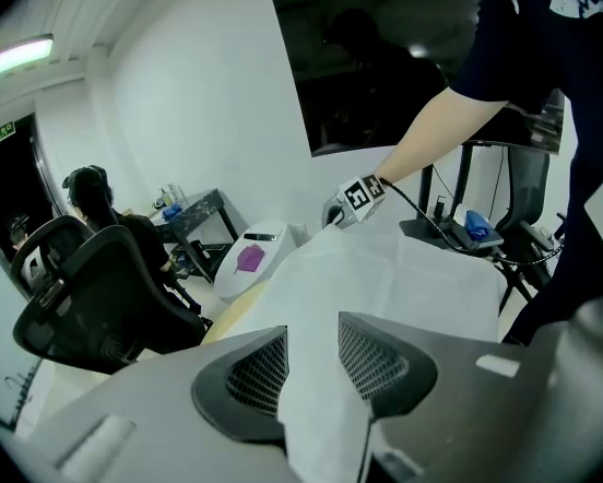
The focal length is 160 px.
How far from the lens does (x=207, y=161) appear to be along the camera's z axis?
42.43 inches

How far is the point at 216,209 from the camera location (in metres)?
1.201

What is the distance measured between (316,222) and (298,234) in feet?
0.600

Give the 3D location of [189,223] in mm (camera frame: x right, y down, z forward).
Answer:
(-739, -114, 977)

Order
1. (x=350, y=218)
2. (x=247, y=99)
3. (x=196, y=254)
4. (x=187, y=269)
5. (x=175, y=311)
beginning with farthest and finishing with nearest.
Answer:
(x=187, y=269)
(x=196, y=254)
(x=247, y=99)
(x=175, y=311)
(x=350, y=218)

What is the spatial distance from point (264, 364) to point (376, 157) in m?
1.033

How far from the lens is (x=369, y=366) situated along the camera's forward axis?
2.83 inches

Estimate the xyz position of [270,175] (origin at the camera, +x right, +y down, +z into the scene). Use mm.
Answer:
(-212, -442, 1051)

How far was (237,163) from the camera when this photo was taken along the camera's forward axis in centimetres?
104.4

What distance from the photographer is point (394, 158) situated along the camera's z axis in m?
0.319

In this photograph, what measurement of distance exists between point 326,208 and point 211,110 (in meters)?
1.089

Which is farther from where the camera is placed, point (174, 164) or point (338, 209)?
point (174, 164)

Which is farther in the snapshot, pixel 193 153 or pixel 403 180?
pixel 193 153

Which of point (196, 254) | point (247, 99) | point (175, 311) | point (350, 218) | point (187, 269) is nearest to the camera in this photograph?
point (350, 218)

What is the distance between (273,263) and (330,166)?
2.218 feet

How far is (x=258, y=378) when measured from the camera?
72 mm

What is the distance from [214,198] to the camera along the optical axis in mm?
1178

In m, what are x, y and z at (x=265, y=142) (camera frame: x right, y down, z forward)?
(-0.226, -0.609, 0.917)

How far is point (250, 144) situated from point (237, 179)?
284 mm

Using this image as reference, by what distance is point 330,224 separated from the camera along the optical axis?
428 millimetres

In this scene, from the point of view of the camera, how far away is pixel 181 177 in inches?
48.00

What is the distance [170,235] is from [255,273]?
2.035 ft

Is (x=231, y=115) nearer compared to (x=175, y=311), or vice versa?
(x=175, y=311)
